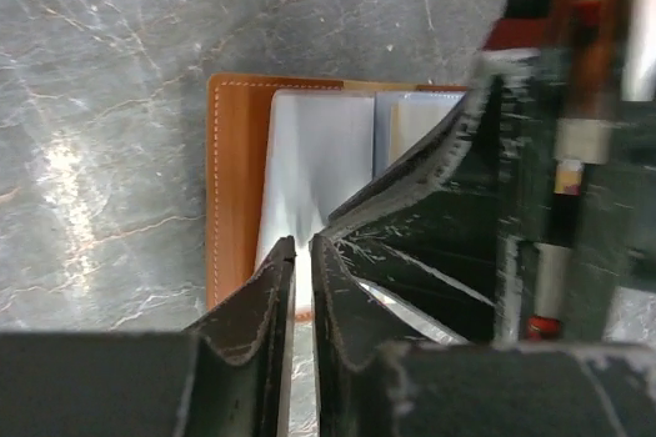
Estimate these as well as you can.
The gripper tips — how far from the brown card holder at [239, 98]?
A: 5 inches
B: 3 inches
B
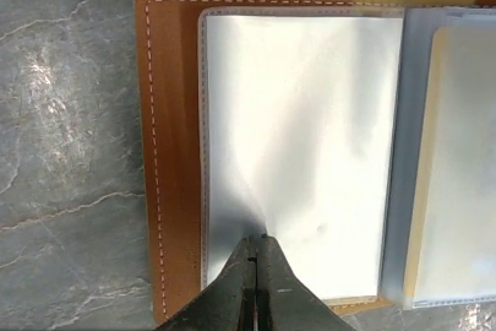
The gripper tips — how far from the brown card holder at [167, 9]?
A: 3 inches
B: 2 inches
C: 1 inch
A
